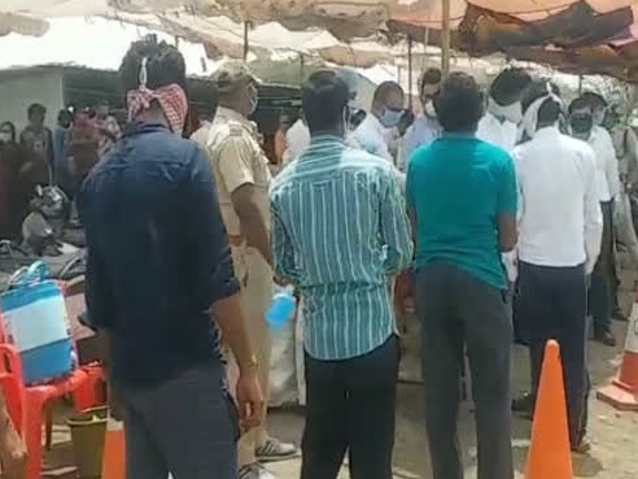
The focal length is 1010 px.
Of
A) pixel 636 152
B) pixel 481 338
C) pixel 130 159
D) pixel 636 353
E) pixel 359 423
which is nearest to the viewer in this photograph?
pixel 130 159

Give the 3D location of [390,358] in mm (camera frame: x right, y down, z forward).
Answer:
(249, 413, 3507)

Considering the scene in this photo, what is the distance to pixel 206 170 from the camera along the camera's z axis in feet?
9.07

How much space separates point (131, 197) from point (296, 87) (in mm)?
14654

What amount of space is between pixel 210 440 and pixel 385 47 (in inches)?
517

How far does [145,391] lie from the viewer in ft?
9.26

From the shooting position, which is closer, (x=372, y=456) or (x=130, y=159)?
(x=130, y=159)

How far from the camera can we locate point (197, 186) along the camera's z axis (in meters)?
2.71

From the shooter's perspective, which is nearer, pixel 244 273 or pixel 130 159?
pixel 130 159

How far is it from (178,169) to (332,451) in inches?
53.3

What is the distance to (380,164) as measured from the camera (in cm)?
349

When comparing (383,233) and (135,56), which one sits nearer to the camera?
(135,56)

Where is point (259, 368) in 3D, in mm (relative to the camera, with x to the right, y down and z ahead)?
(-280, 608, 4778)

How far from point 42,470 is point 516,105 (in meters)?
3.20

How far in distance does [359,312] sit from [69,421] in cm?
248

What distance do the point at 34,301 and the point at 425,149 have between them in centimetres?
185

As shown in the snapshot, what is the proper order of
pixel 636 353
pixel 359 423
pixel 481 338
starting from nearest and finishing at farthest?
pixel 359 423
pixel 481 338
pixel 636 353

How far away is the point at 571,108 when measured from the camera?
24.3 ft

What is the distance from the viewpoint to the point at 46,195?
851cm

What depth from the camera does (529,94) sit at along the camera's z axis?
17.7 ft

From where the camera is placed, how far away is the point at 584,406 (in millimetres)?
5446

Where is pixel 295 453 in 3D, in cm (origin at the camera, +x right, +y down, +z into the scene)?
(-13, 114, 537)

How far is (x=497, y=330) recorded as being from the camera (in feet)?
13.9
